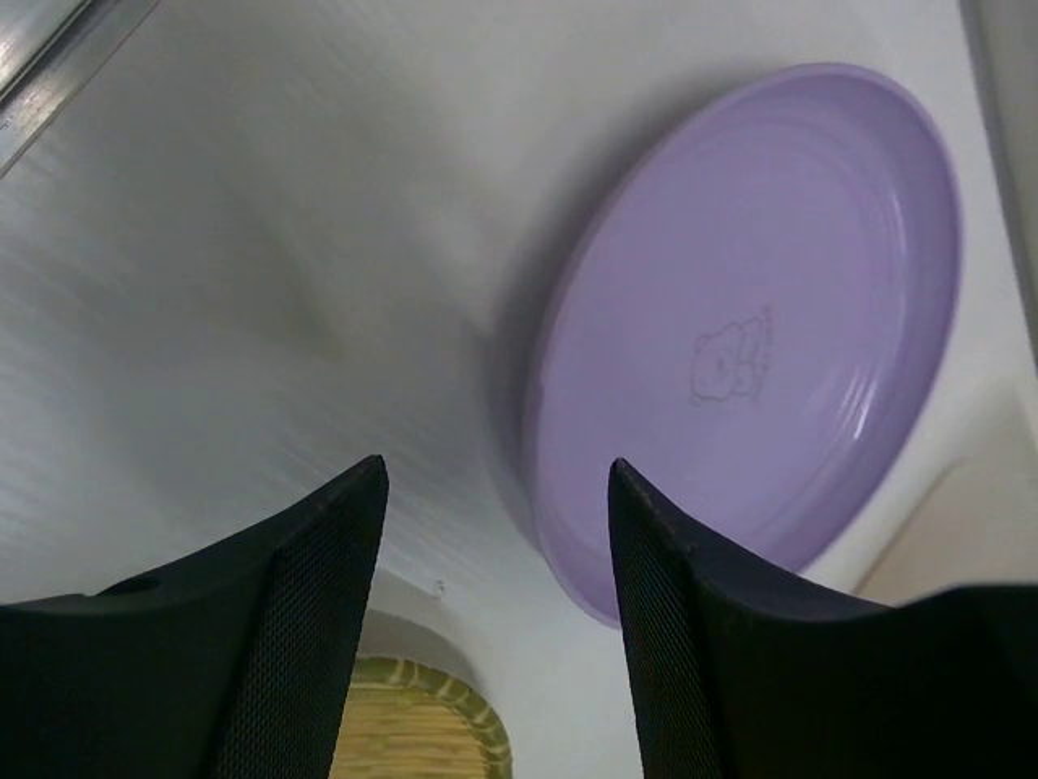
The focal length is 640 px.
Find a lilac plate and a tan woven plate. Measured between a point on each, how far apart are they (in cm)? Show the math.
Lilac plate: at (751, 317), depth: about 23.6 cm
Tan woven plate: at (416, 723), depth: about 20.4 cm
Difference in the image plane: about 18.0 cm
Depth difference = 23.6 - 20.4 = 3.2 cm
Distance = sqrt(difference in the image plane^2 + depth difference^2) = sqrt(18.0^2 + 3.2^2) = 18.3 cm
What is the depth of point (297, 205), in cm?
14.7
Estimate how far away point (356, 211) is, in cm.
15.4
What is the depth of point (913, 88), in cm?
23.5
